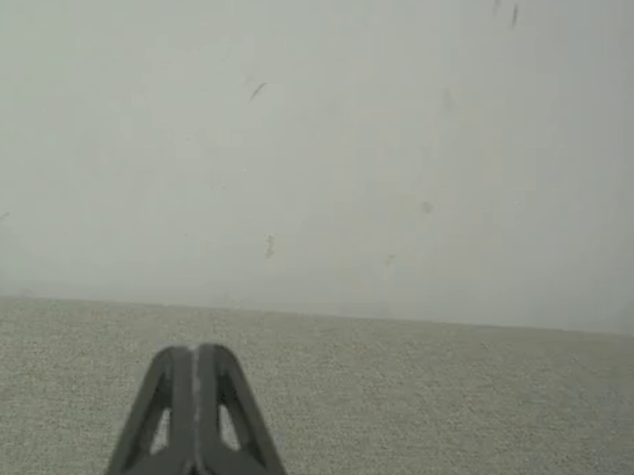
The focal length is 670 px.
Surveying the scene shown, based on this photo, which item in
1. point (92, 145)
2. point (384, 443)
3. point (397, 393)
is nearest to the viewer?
point (384, 443)

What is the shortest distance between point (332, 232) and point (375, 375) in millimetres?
211

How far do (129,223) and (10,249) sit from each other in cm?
10.4

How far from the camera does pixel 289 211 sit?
0.566m

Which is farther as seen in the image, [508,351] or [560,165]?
[560,165]

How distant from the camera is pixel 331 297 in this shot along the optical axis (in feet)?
2.000

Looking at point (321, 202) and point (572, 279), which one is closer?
point (321, 202)

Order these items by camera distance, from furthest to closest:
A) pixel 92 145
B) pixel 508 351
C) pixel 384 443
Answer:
pixel 92 145, pixel 508 351, pixel 384 443

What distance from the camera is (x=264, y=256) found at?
1.904ft

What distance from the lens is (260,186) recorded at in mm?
551

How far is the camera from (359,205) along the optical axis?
0.574 metres

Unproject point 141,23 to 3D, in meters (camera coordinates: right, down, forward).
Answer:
(-0.127, -0.154, 0.480)

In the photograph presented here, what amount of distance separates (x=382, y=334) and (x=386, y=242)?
0.525 ft

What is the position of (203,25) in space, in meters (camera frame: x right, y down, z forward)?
(-0.082, -0.153, 0.488)

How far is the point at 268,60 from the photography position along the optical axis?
508mm

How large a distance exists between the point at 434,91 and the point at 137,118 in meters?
0.229

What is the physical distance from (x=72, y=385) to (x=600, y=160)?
46.6 centimetres

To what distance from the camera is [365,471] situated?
0.985ft

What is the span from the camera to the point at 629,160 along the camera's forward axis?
59.8 cm

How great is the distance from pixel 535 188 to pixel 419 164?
0.344ft

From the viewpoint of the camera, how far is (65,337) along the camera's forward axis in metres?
0.371

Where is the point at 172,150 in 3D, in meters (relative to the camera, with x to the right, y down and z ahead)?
(-0.114, -0.068, 0.525)

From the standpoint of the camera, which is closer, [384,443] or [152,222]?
[384,443]
